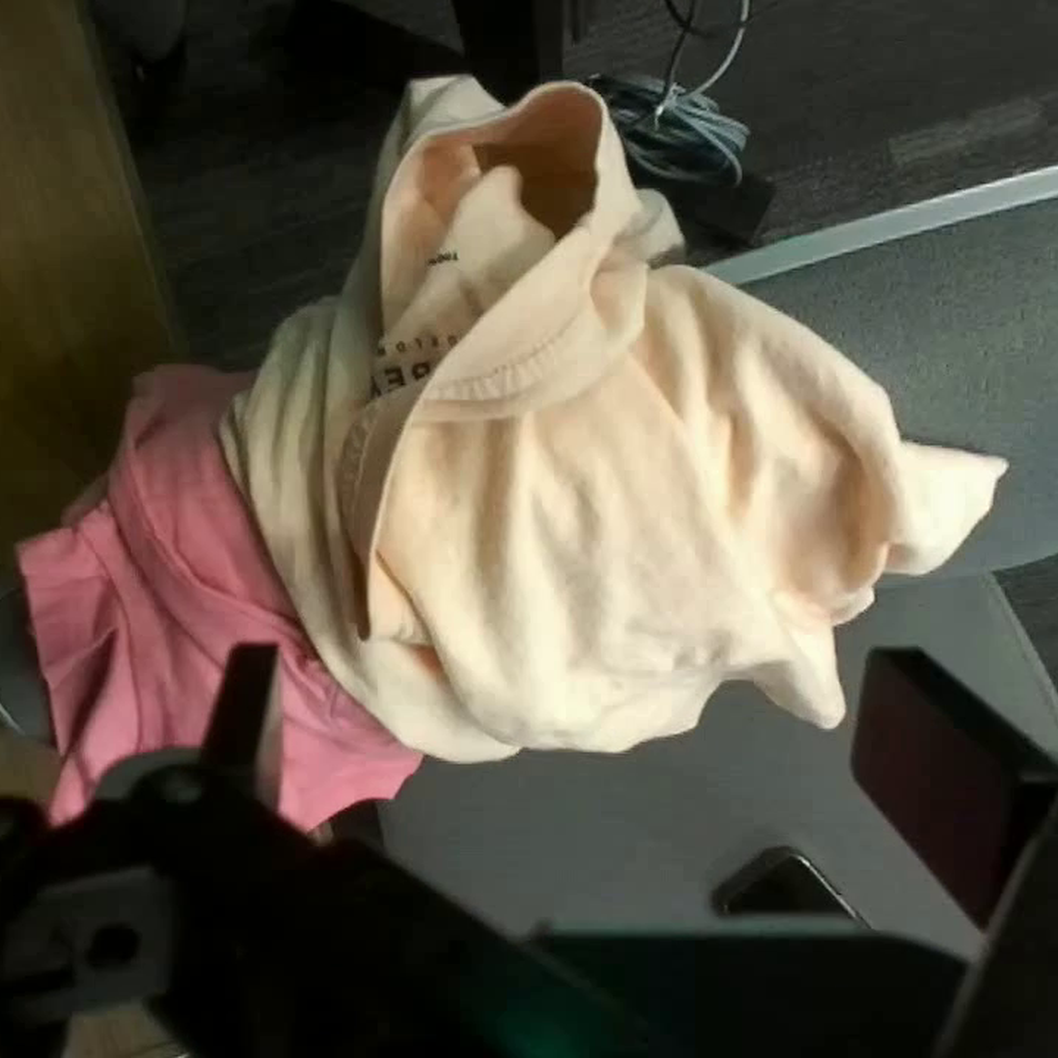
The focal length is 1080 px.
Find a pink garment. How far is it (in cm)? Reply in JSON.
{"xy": [153, 585], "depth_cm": 32.6}
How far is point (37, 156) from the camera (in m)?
0.697
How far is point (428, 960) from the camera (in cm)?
8.3
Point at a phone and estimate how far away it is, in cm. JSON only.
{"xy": [781, 886], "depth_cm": 81.3}
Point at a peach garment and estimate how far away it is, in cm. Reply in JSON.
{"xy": [591, 487], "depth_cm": 29.4}
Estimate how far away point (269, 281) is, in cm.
142.0
